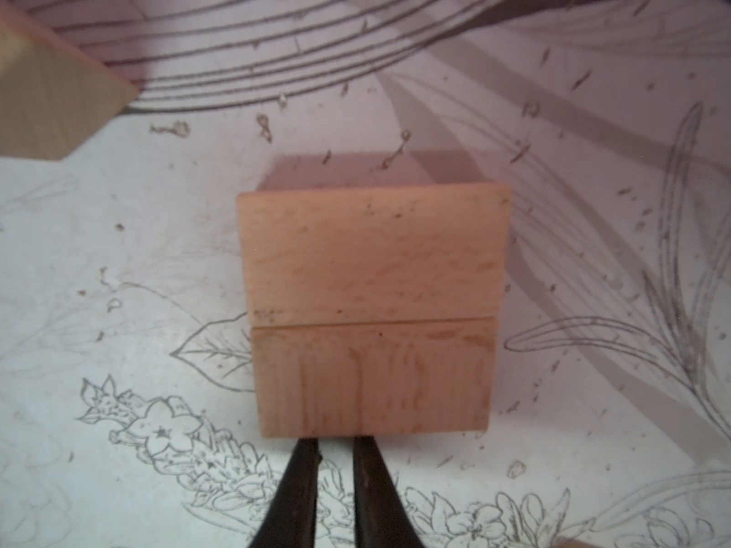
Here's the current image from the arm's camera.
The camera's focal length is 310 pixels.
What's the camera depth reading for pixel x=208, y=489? approx. 3.9 inches
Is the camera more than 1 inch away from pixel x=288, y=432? yes
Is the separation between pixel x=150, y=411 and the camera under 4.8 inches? yes
